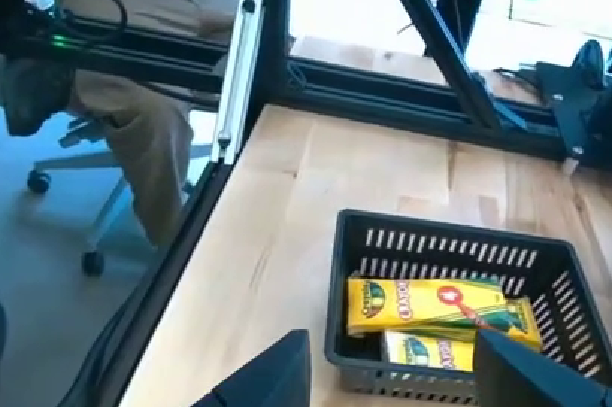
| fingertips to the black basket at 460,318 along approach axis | 15.8 centimeters |
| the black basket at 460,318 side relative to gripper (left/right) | Right |
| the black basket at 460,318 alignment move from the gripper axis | 4.9 centimeters to the right / 7.4 centimeters down |
